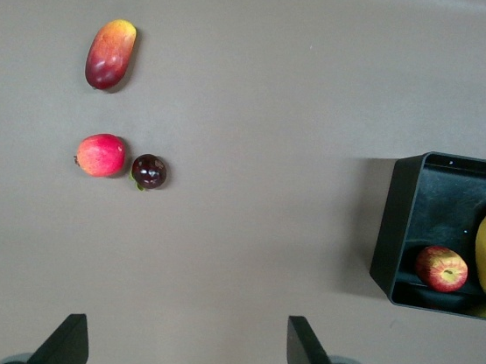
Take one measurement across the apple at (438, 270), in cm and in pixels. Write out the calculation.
Actual span: about 6.9 cm
Edge pixels: (426, 283), (456, 253)
Span in the image = sqrt((456 - 426)^2 + (283 - 253)^2) = 42 px
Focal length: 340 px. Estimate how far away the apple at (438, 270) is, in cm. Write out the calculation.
Distance from the camera = focal length * actual span / span in the image = 340 * 6.9 / 42 = 55.9 cm
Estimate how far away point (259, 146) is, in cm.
60.8
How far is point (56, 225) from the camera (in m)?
0.650
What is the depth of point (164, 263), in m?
0.648
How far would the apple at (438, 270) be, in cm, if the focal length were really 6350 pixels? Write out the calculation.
Distance from the camera = focal length * actual span / span in the image = 6350 * 6.9 / 42 = 1043.2 cm
